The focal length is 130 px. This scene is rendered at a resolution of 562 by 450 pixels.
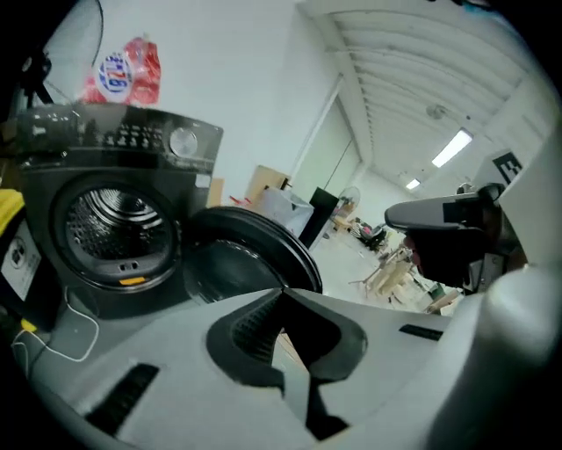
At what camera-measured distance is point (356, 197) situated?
2.99m

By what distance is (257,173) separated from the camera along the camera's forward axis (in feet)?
4.72

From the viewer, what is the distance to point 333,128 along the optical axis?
2.09m

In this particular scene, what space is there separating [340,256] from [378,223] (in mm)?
2901

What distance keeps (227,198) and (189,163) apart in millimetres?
1099

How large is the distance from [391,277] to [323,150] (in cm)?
257.6

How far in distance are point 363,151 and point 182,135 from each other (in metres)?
4.85

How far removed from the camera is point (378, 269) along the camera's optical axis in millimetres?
1762

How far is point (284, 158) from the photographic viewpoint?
1605 millimetres

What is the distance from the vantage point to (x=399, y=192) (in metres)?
3.83

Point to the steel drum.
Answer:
(114, 219)

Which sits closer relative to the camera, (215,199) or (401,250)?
(215,199)

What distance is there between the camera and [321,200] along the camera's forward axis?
77.14 inches

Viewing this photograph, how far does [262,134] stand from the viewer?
3.887ft

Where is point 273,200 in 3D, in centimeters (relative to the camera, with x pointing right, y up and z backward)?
(-8.6, 27.6, -156.1)

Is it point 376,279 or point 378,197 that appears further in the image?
point 378,197

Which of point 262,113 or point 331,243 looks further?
point 331,243

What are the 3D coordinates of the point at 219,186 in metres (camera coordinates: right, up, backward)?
(-0.578, 0.349, -1.154)
